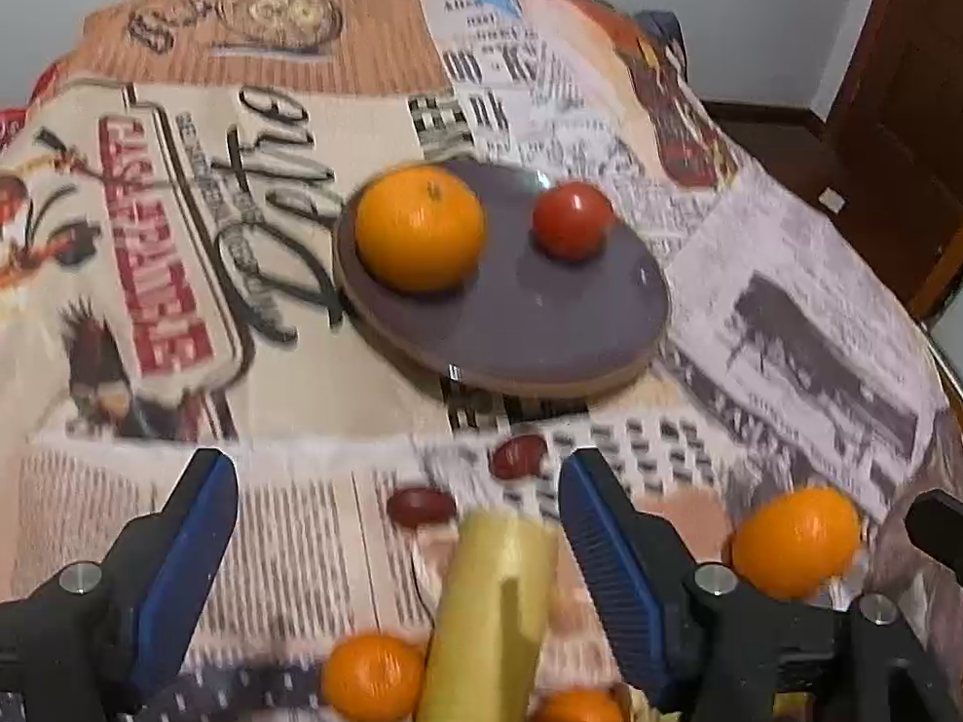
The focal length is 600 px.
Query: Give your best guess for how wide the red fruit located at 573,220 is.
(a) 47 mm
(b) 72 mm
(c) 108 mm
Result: (a)
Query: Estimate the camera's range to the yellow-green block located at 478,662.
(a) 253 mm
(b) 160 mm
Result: (b)
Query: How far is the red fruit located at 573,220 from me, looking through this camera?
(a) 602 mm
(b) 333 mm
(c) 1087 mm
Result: (b)
